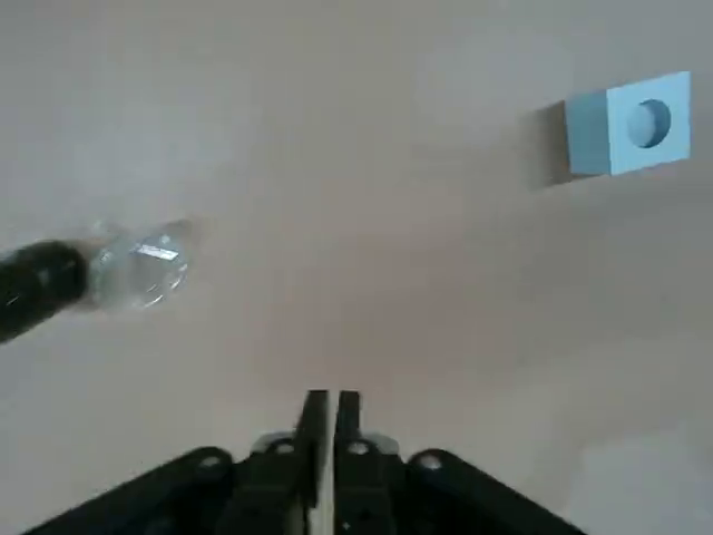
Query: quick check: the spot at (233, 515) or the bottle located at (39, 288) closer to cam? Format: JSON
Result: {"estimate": "spot at (233, 515)"}
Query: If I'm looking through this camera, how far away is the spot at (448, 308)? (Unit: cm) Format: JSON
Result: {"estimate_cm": 57.3}
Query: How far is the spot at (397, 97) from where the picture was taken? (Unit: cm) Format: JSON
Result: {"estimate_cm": 49.9}
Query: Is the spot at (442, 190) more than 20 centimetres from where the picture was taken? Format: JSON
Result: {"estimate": true}
